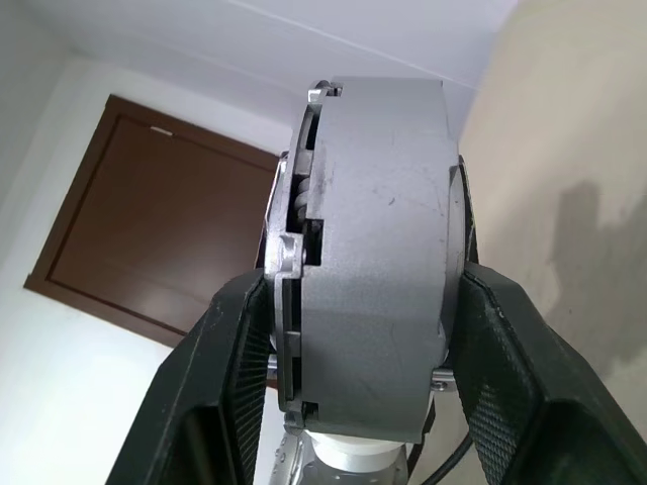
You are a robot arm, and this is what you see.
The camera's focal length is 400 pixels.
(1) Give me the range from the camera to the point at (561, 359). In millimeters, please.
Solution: 63 mm.
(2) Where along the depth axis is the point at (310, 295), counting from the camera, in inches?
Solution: 3.3 in.
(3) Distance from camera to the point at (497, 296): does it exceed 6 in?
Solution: No.
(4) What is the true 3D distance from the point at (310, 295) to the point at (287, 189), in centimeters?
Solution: 2.5 cm.
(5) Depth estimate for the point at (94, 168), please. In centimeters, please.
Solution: 139.2 cm.
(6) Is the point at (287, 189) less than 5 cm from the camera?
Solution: No.
